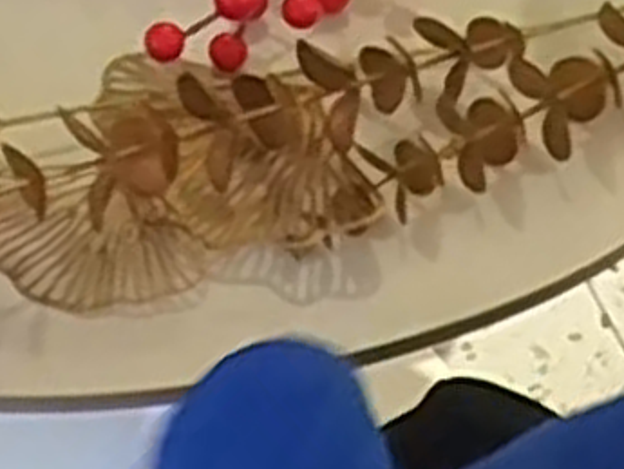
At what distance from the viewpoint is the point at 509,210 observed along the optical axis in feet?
1.514

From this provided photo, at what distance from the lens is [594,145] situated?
47.7 centimetres

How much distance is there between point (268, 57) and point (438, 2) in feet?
0.252

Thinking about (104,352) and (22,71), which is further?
(22,71)

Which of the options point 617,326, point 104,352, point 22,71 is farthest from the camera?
point 617,326

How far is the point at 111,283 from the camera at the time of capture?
440mm

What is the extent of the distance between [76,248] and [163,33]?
0.278 ft

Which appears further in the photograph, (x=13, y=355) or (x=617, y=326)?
(x=617, y=326)

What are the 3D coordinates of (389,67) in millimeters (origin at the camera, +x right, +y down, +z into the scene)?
(27, -59, 478)

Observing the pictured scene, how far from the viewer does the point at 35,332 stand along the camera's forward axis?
43.8 centimetres

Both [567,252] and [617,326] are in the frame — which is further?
[617,326]

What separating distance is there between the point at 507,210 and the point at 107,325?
140 mm

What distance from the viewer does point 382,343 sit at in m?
0.427

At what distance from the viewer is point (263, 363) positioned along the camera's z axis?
0.341m

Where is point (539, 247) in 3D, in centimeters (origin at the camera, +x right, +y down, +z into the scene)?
(7.6, 0.4, 44.9)

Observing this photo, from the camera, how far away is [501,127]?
1.514 ft

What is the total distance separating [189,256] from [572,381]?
86.6 cm

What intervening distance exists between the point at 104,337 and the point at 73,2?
16.1cm

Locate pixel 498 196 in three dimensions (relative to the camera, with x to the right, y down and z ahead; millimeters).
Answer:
(64, -13, 465)

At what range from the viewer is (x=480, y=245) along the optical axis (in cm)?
45.3

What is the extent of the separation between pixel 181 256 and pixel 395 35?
0.134 m

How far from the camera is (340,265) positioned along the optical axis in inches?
17.88

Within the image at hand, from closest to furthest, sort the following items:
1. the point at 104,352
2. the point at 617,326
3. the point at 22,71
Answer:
the point at 104,352 < the point at 22,71 < the point at 617,326
